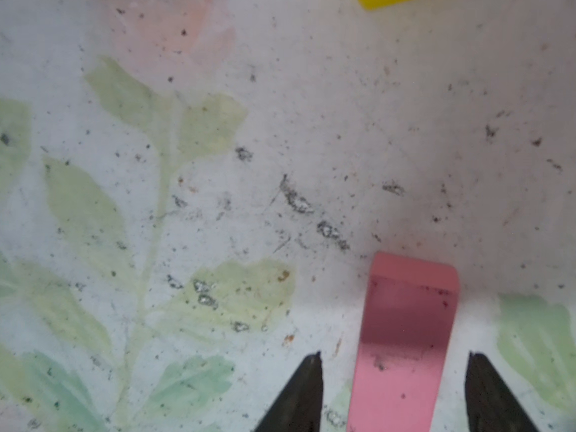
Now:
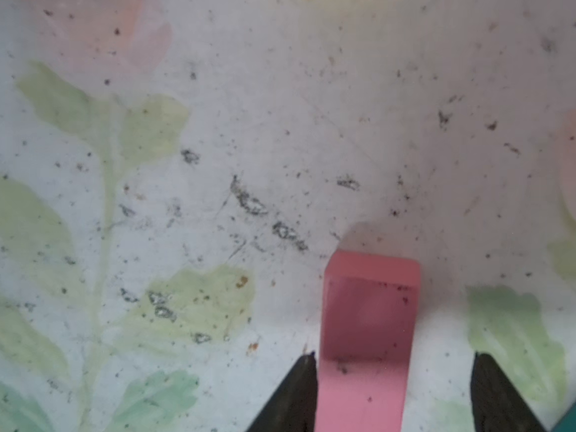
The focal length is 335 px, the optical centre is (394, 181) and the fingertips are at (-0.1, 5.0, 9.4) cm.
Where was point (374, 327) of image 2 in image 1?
[411, 328]
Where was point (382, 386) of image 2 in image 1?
[416, 384]
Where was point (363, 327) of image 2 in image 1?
[401, 327]
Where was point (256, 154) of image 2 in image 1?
[307, 155]
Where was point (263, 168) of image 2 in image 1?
[313, 169]
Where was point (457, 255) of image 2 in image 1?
[493, 264]
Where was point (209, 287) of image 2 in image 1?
[252, 279]
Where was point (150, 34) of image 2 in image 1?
[215, 36]
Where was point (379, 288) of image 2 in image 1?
[419, 290]
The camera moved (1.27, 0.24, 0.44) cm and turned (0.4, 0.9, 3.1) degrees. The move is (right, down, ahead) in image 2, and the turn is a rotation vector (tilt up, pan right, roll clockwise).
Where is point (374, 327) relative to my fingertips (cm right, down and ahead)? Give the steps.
Same point in image 1: (411, 328)
Lens distortion: small
With the camera's turn undone = (411, 328) rotated by (-0.4, -0.9, -3.1) degrees = (414, 330)
Parallax in x = 414 - 374 = 40 px
Pixels from centre = 414 - 394 = 20 px
Depth = (focal length · move right - pixels from centre · move ahead) / parallax = (335 · 1.27 - 20 · 0.44) / 40 = (425.45 - 8.8) / 40 = 416.65 / 40 = 10.4 cm
Right of the camera ≈ -0.6 cm
Down from the camera ≈ 4.2 cm
From the fingertips = (right, down, depth) - fingertips = (-0.6, 4.2, 10.4) - (-0.1, 5.0, 9.4) = (-0.5, -0.8, 1.0) cm
If I closed now, would that point be between the fingertips? maybe
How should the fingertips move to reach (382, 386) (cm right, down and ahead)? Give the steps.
Same point in image 1: (416, 384)
Lens distortion: small
With the camera's turn undone = (416, 384) rotated by (-0.4, -0.9, -3.1) degrees = (422, 386)
Parallax in x = 422 - 382 = 40 px
Pixels from centre = 422 - 394 = 28 px
Depth = (focal length · move right - pixels from centre · move ahead) / parallax = (335 · 1.27 - 28 · 0.44) / 40 = (425.45 - 12.32) / 40 = 413.13 / 40 = 10.3 cm
Right of the camera ≈ -0.4 cm
Down from the camera ≈ 5.9 cm
From the fingertips = (right, down, depth) - fingertips = (-0.4, 5.9, 10.3) - (-0.1, 5.0, 9.4) = (-0.3, 0.9, 0.9) cm
If I closed now, would that point be between the fingertips? maybe
